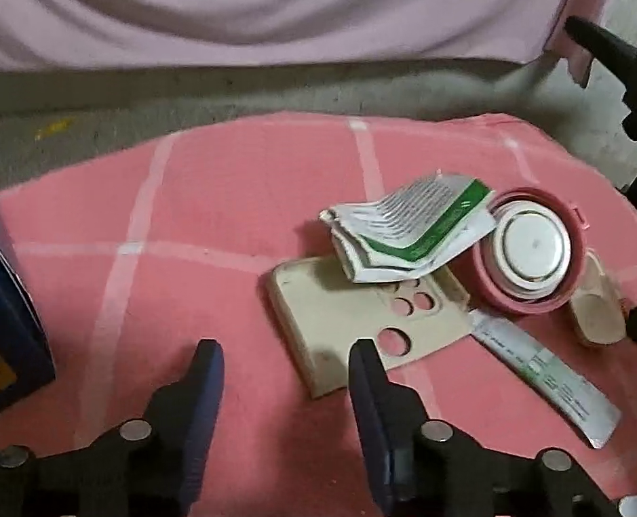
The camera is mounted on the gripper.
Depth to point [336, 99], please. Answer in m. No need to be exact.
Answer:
~1.03 m
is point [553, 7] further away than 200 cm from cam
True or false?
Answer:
false
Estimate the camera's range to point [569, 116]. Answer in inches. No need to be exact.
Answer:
~42 in
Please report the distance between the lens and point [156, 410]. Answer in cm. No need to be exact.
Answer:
~8 cm
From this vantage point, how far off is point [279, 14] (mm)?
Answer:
~784 mm
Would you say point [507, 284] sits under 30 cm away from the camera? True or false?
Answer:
true
